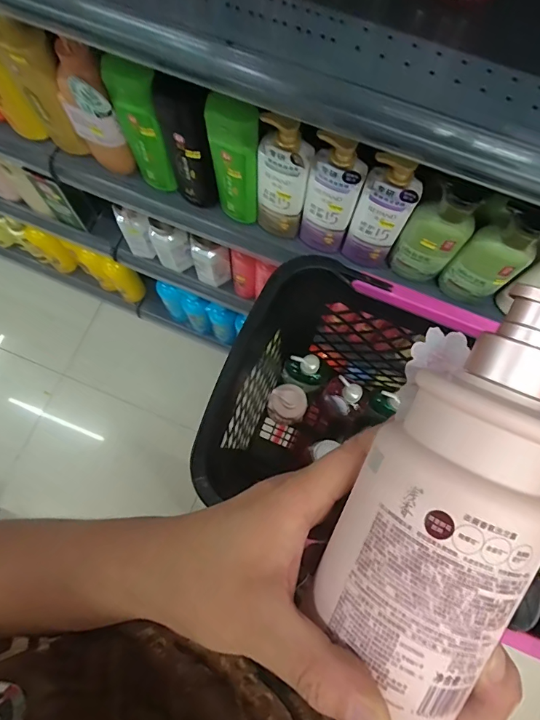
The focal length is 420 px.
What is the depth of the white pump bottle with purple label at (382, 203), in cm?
60.9
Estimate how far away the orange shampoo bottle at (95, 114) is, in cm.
63.5
